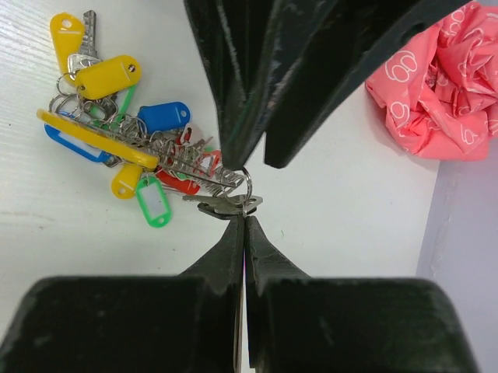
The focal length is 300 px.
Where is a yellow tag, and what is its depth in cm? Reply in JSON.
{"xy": [99, 81], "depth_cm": 22.1}
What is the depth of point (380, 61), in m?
0.107
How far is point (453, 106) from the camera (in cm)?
48.8
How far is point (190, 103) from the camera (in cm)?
27.2
